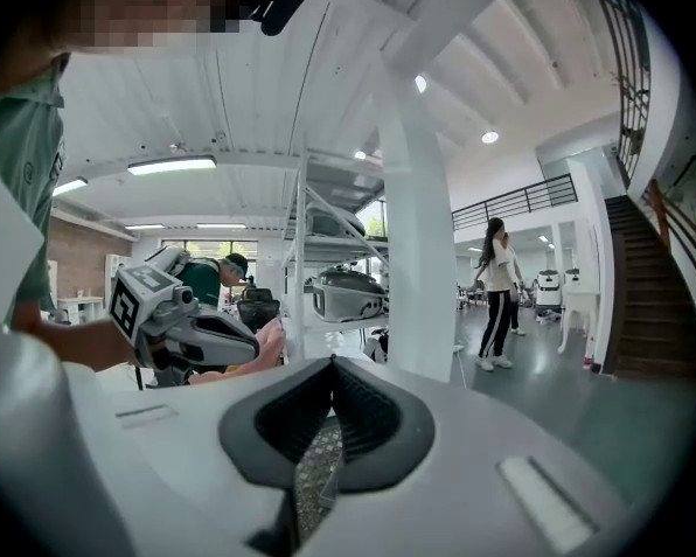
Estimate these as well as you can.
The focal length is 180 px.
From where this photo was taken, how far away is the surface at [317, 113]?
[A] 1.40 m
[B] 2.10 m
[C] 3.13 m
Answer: A
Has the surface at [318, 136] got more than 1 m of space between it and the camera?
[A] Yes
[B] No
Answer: A
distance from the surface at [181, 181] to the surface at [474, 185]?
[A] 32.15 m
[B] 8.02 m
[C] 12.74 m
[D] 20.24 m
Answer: B
